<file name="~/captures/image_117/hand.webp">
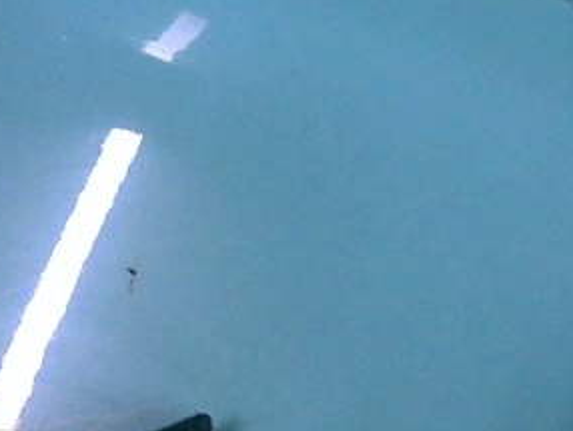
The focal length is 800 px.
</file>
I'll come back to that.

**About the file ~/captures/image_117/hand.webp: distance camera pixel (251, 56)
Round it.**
12 cm.

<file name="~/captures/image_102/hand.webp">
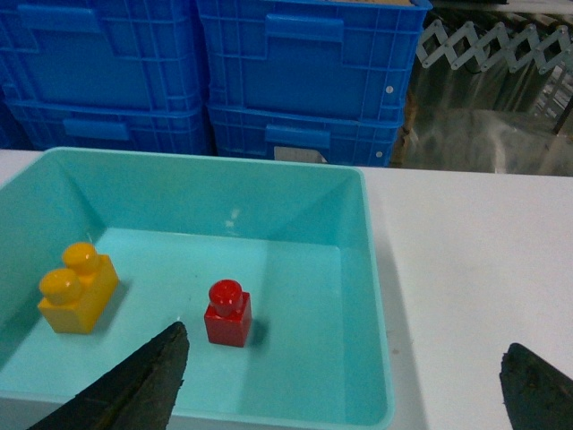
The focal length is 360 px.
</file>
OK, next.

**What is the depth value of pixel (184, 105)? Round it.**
56 cm.

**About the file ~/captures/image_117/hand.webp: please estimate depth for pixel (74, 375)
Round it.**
11 cm.

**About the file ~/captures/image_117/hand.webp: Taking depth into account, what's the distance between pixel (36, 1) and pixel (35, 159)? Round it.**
2 cm.

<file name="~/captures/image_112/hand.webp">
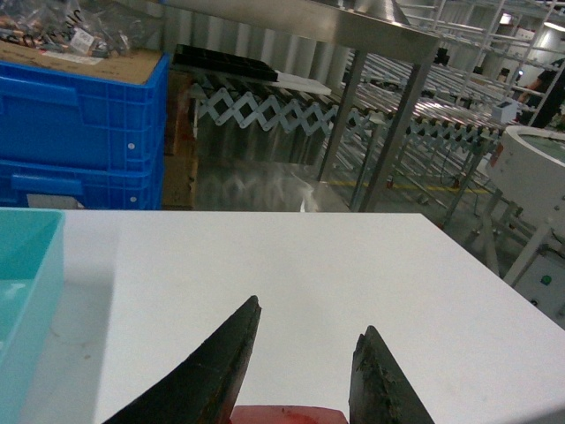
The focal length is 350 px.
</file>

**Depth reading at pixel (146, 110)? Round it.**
59 cm.

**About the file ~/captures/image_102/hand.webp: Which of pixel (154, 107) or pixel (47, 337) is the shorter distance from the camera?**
Pixel (47, 337).

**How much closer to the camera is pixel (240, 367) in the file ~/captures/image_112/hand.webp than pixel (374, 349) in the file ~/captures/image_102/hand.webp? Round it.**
14 cm.

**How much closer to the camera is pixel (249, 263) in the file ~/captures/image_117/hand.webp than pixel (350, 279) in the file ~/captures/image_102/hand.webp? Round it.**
22 cm.

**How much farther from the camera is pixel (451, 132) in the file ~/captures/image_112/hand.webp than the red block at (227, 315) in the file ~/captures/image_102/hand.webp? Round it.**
183 cm.

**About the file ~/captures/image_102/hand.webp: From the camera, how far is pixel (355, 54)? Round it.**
49 cm.

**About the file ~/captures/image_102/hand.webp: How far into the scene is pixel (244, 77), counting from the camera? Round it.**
54 cm.

